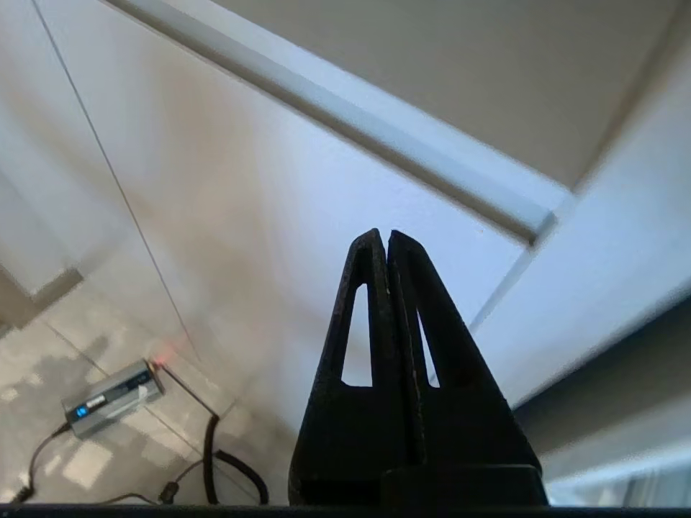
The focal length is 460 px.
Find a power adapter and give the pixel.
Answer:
(111, 400)

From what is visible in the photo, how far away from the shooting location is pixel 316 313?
23.39 inches

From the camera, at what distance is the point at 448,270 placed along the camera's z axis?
0.406 meters

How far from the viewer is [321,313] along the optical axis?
588mm

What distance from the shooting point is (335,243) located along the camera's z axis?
46.8 cm
